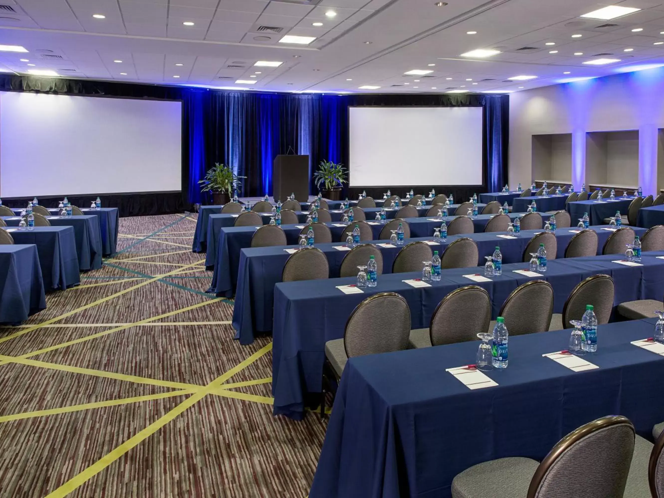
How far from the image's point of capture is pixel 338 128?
1981 cm

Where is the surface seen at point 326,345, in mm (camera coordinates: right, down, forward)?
(-38, 642, 3807)

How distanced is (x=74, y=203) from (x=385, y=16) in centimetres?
1099

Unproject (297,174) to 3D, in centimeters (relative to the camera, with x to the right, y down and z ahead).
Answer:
(-96, -208, 1597)

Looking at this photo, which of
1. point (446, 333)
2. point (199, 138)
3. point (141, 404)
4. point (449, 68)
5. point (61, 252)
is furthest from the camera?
point (199, 138)

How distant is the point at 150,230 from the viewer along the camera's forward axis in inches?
539

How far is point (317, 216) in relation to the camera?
9.07 meters

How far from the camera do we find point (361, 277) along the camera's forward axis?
4.31 metres

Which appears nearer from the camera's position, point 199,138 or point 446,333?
point 446,333

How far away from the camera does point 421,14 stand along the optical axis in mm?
8034

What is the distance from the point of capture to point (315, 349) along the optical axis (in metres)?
4.00

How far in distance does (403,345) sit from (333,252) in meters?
2.49

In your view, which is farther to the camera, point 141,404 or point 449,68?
point 449,68

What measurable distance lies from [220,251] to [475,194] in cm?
1213

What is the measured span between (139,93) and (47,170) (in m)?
3.44

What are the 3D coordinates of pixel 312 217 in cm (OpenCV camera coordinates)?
(-29, -47, 843)

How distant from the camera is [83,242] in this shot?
869 cm

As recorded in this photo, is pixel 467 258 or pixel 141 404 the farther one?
pixel 467 258

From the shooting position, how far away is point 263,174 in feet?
63.5

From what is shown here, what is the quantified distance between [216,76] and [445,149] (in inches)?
333

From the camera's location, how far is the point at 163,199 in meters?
17.3

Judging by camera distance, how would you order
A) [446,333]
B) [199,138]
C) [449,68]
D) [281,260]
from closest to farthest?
[446,333]
[281,260]
[449,68]
[199,138]

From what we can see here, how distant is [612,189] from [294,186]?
801 centimetres
